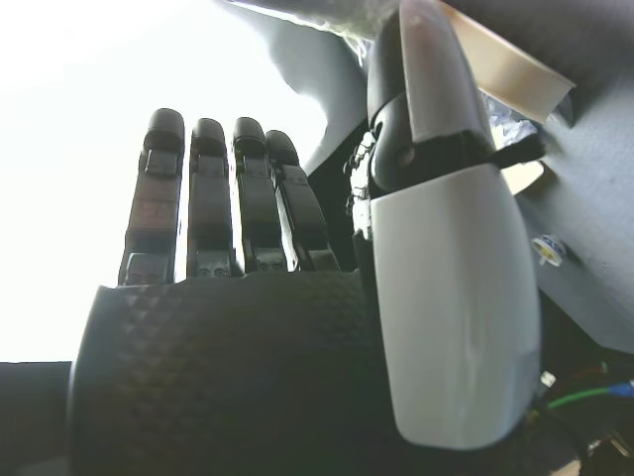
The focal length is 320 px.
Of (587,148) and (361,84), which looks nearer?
(587,148)

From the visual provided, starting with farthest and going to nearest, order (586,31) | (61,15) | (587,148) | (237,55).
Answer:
(237,55), (61,15), (587,148), (586,31)

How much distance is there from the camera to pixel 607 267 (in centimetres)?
31.0

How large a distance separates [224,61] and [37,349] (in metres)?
0.643

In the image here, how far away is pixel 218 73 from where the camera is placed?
425mm

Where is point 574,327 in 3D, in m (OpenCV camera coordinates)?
(0.532, 0.150, 0.632)

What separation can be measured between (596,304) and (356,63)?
0.519 meters

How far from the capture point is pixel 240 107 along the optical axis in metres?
0.469

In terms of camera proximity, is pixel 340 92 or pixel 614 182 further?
pixel 340 92

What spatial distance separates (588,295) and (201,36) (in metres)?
0.624

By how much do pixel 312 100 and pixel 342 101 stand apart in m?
0.060

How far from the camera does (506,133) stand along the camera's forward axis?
258 millimetres

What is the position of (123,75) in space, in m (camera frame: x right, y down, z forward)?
(-0.238, -0.219, 0.370)

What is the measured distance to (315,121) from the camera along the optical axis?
543mm

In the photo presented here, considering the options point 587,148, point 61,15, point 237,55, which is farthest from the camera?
point 237,55

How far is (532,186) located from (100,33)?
0.493m

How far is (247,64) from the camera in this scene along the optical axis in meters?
0.434

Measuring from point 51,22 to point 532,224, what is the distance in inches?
23.43

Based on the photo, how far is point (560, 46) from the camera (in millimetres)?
159

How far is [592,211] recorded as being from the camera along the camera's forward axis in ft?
0.839

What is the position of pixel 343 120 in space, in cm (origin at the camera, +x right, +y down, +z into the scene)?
(4.5, -24.4, 56.9)

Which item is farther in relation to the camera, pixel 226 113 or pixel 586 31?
pixel 226 113

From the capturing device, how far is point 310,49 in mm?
461
